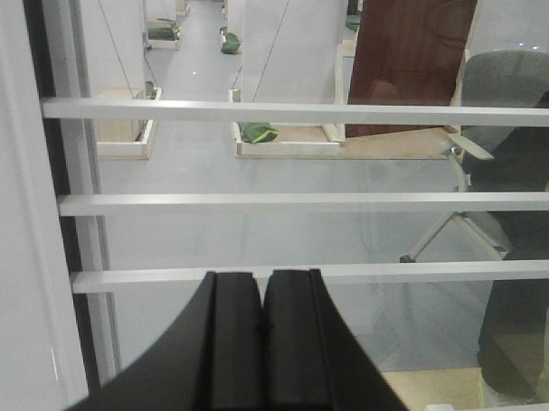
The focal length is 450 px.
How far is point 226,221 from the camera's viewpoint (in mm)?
348

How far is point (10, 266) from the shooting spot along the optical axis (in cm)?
35.5

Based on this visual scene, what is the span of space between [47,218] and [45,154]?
48mm

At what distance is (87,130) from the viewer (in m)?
0.302

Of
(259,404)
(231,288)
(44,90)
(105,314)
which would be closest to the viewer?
(259,404)

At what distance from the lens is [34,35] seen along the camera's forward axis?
0.275m

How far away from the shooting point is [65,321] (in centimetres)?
37.1

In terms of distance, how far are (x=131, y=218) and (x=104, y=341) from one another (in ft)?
0.433

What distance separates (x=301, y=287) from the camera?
0.339 feet

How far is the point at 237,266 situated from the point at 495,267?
0.221m

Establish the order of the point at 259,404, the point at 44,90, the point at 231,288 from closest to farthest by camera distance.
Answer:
the point at 259,404 → the point at 231,288 → the point at 44,90

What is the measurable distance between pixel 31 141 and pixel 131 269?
4.81 inches

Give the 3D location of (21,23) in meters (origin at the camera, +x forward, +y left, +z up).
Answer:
(0.257, 0.150, 0.108)

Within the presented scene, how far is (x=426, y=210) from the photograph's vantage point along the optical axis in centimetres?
35.9

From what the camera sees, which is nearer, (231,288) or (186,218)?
(231,288)

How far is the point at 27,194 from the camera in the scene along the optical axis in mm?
304

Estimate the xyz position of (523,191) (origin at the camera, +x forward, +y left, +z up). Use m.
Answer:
(0.367, -0.199, 0.011)

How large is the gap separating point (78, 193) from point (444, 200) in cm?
27.6

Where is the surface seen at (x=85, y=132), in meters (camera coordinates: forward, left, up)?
(0.302, 0.130, 0.050)

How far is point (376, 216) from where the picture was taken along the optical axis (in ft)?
1.252

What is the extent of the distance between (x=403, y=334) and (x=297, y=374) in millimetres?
382

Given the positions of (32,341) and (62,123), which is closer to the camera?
(62,123)

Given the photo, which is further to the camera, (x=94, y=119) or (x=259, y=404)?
(x=94, y=119)
